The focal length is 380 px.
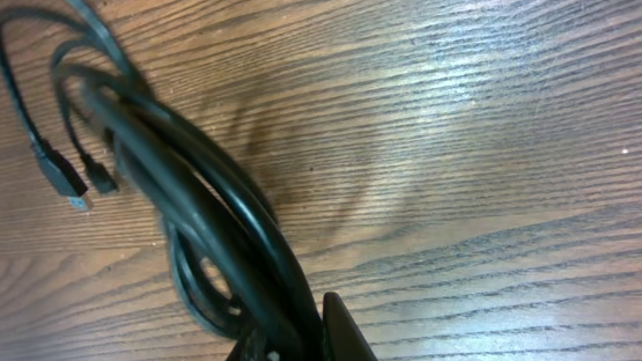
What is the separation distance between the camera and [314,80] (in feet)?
0.635

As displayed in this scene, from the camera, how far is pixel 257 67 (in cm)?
20.4

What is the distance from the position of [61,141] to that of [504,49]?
291 millimetres

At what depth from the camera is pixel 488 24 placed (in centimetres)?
16.2

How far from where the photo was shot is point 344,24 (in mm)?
184

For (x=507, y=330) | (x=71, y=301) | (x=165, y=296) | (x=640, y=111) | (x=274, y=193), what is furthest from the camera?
(x=71, y=301)

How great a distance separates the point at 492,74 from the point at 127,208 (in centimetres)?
23.5

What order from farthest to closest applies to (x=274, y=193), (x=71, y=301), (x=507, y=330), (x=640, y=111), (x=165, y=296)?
1. (x=71, y=301)
2. (x=165, y=296)
3. (x=274, y=193)
4. (x=507, y=330)
5. (x=640, y=111)

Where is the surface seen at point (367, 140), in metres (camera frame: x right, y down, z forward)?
(0.023, -0.020, 0.188)

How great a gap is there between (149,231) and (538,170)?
0.752 ft

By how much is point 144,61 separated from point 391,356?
0.227m

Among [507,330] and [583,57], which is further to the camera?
[507,330]

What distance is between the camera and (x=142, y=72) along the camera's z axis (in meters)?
0.233

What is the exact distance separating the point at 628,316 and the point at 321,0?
0.197 meters

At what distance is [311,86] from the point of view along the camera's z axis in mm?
195

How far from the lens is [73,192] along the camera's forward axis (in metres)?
0.259

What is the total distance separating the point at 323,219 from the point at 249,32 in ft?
0.359

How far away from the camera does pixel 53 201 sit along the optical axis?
0.281m

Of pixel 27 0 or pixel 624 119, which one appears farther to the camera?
pixel 27 0

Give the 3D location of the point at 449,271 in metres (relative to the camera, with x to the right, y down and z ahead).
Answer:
(0.062, 0.044, 0.183)

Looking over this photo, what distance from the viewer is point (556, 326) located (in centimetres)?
16.9

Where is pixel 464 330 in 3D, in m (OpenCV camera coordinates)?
(0.069, 0.073, 0.184)
